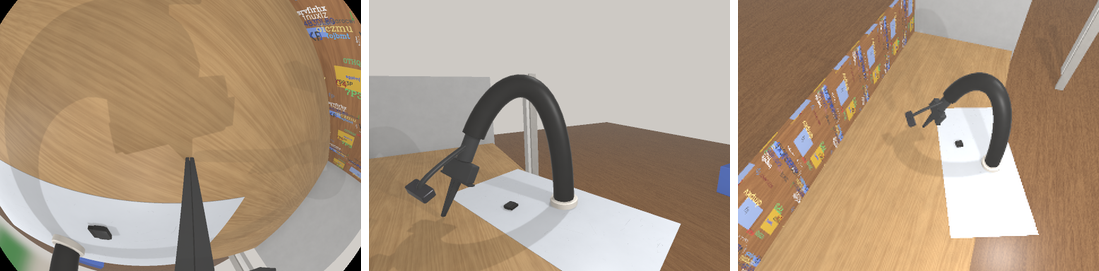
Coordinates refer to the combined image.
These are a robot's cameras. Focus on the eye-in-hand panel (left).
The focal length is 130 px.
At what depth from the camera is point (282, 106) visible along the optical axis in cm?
15.2

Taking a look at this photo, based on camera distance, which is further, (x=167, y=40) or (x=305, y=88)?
(x=305, y=88)

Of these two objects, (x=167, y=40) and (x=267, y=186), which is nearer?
(x=167, y=40)

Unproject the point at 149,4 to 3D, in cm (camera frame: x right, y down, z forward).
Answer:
(-2.8, -12.1, 7.6)

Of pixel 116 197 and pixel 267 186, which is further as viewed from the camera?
pixel 267 186

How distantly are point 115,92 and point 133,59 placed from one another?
32mm

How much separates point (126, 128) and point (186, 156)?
0.225 feet

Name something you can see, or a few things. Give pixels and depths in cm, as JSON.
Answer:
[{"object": "plug", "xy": [99, 232], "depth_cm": 14.1}]

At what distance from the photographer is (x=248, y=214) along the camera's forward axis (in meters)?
0.239

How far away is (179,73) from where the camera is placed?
0.108 metres

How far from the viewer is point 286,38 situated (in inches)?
4.53

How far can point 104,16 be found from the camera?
0.070 m

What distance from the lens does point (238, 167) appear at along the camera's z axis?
0.546 ft

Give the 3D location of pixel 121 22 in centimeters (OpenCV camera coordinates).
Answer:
(-5.3, -10.0, 7.7)

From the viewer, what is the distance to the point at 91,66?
8.6cm

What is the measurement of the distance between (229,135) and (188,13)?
0.137 metres

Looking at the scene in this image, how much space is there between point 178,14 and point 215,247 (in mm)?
493

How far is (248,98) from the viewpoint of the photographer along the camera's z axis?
133 mm
